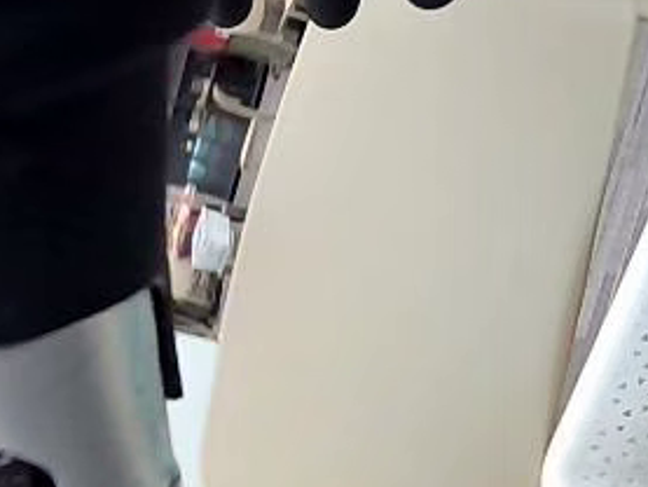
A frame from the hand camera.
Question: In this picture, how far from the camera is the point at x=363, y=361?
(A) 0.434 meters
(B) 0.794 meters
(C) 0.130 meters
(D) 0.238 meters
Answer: A

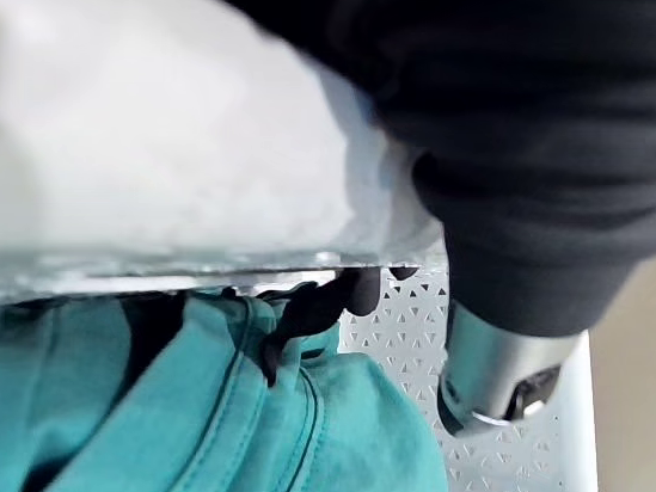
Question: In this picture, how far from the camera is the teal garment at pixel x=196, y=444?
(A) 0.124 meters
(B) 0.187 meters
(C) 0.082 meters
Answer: C

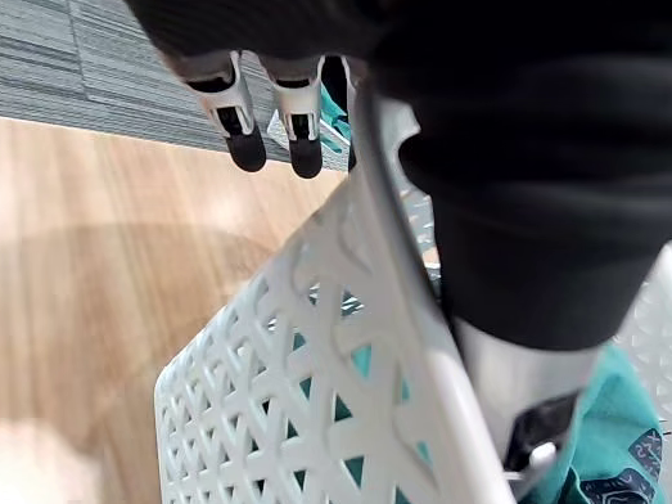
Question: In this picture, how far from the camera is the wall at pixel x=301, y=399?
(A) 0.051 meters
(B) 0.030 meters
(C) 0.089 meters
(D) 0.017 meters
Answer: C

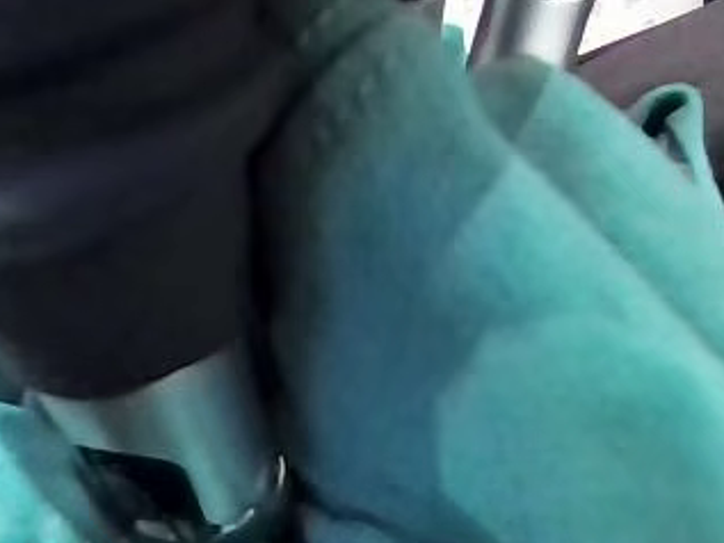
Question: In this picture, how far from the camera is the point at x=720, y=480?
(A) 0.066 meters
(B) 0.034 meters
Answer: A

